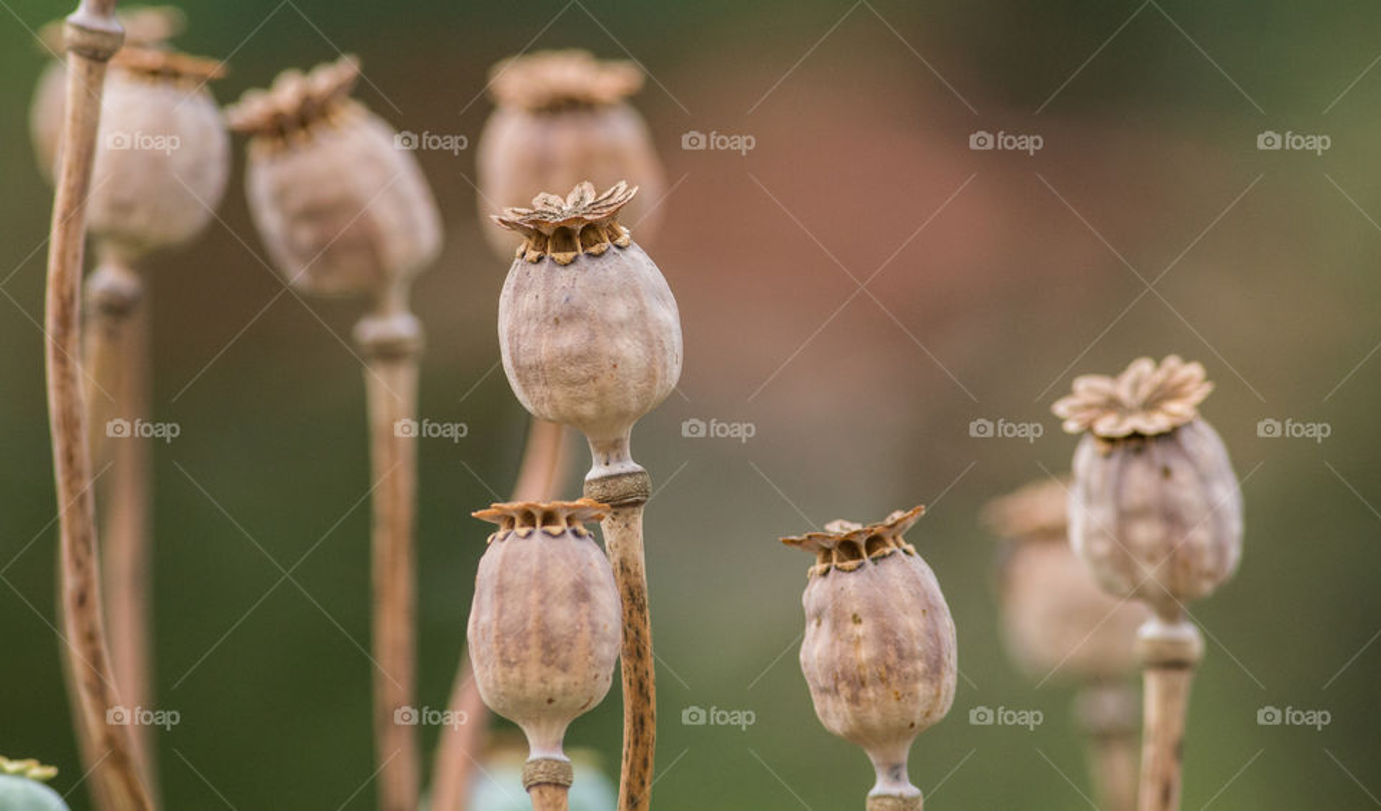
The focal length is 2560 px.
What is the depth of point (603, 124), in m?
0.662
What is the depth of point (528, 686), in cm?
45.5
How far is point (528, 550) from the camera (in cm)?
45.6
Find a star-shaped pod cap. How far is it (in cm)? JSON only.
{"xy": [1135, 400], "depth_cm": 54.0}
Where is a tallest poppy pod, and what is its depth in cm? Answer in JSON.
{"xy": [587, 321], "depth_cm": 46.3}
